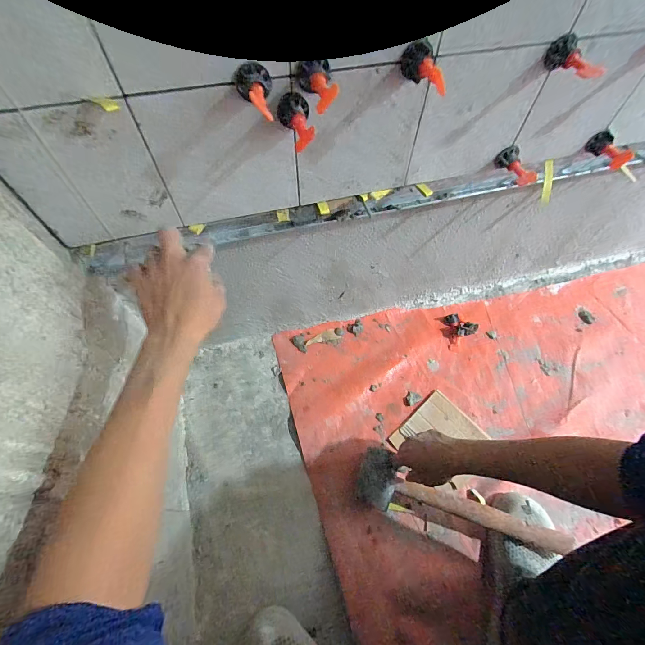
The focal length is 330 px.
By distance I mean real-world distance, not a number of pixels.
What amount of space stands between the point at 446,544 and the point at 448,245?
53.4 cm

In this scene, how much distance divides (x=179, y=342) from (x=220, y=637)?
500mm

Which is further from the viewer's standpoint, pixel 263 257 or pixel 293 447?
pixel 293 447

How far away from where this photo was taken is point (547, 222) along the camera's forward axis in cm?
67.6

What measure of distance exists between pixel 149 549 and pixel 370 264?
1.723 ft

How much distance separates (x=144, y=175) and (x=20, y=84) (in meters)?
0.109

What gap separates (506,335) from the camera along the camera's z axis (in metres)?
0.766

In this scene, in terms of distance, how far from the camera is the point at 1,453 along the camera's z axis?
24.6 cm

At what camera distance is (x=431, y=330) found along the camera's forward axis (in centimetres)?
76.9

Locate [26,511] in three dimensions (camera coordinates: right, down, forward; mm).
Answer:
(-228, 145, 255)

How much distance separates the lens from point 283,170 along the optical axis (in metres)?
0.395

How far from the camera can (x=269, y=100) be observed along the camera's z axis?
325mm

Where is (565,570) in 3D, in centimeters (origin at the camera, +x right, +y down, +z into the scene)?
(30.0, 30.5, 40.8)

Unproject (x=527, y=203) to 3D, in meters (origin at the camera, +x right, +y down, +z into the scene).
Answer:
(0.371, -0.216, 0.599)

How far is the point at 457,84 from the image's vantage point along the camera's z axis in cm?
36.4

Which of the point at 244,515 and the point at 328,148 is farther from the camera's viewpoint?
the point at 244,515

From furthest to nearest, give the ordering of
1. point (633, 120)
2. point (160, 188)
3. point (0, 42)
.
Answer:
1. point (633, 120)
2. point (160, 188)
3. point (0, 42)

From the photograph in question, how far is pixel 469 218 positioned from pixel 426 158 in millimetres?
203

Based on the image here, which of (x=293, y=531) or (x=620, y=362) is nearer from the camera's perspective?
(x=293, y=531)

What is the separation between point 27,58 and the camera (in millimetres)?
254

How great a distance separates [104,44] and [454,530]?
76.3cm

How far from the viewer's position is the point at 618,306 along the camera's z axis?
822mm

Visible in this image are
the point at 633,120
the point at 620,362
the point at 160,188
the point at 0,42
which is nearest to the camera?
the point at 0,42
